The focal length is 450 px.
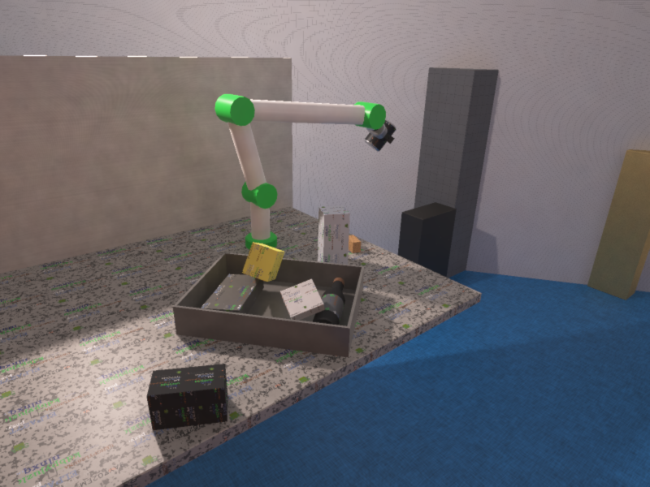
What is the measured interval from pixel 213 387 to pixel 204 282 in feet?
1.385

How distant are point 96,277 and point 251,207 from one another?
0.493m

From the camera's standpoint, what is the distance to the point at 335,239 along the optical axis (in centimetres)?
126.7

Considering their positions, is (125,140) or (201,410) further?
(125,140)

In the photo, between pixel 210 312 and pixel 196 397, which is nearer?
pixel 196 397

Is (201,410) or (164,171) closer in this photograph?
(201,410)

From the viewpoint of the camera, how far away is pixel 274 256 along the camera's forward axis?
1.099 metres

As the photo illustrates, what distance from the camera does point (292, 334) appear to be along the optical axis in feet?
3.191

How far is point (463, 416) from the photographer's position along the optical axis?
2072 mm

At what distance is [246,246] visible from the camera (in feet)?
4.841

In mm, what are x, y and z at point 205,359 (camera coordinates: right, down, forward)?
(-253, 248, 951)

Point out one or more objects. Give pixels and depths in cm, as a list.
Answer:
- box [302, 300]: 101.4 cm

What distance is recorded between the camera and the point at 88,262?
1.362m

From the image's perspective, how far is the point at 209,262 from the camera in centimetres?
138.0

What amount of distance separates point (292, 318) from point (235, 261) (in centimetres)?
34.9

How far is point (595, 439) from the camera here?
77.41 inches

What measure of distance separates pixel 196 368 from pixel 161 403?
8.2cm

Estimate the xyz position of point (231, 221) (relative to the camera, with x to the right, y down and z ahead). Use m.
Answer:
(-0.354, -0.082, 1.704)
